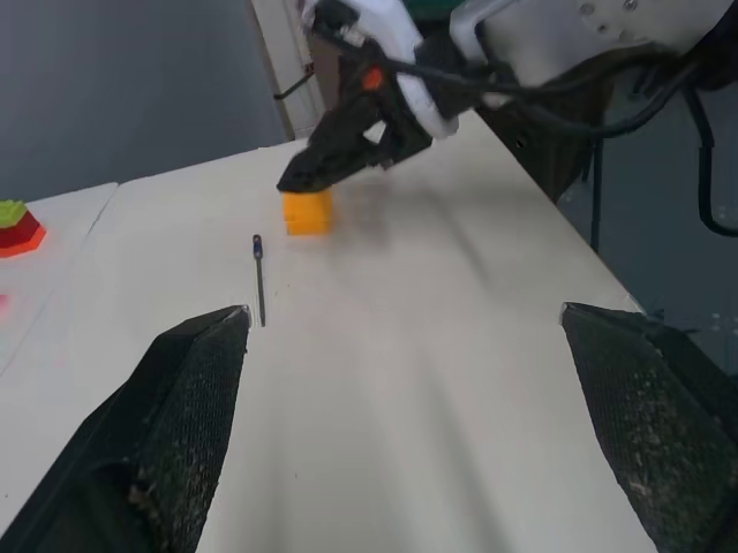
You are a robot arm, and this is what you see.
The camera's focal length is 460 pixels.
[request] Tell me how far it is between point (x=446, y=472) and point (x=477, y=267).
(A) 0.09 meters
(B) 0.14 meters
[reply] (B)
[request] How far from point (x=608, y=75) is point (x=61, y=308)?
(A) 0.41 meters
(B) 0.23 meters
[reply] (A)
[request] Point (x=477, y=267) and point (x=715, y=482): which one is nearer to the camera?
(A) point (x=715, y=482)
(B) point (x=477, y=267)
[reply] (A)
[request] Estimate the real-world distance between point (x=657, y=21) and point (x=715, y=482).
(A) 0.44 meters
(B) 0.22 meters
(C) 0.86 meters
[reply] (B)
